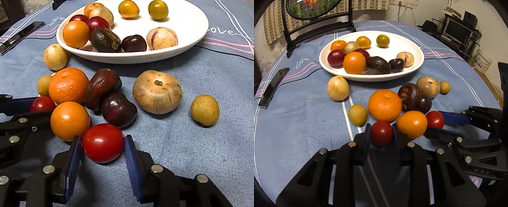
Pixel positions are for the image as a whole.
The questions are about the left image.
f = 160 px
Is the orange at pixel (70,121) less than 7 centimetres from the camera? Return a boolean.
False

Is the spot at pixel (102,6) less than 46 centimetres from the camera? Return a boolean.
True

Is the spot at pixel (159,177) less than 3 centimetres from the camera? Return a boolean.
False

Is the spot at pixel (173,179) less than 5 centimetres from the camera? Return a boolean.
False

